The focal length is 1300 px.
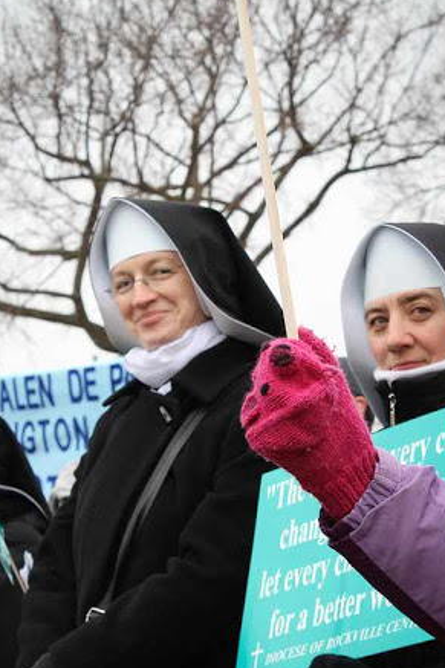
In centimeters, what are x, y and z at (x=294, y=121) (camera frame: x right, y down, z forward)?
(64, -188, 1161)

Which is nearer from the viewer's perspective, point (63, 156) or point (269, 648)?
point (269, 648)

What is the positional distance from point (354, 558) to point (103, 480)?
176cm

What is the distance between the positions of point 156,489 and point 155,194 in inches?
346

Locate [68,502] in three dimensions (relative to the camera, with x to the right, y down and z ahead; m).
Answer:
(-0.45, 0.49, 3.77)

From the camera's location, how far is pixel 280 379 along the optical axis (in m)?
1.79

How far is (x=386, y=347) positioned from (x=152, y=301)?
793 mm

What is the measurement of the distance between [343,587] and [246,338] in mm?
1030

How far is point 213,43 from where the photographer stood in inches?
451

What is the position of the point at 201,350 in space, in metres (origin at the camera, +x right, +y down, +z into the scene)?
(-0.06, 0.05, 3.59)

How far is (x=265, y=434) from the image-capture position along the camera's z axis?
5.78 ft

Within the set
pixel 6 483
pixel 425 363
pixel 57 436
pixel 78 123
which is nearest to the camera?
pixel 425 363

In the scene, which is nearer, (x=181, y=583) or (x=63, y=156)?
(x=181, y=583)

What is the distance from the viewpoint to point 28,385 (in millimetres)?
7301

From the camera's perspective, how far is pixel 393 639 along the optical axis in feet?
8.40

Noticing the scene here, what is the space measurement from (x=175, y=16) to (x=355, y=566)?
1024 cm

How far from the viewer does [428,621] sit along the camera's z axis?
1.82 meters

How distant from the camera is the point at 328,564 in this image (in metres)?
2.78

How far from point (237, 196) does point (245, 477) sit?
861 cm

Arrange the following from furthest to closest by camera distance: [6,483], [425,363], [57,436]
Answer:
[57,436] > [6,483] > [425,363]

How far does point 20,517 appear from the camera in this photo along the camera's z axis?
4828 mm

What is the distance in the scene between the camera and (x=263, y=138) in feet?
6.68

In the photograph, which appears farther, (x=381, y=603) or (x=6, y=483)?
(x=6, y=483)
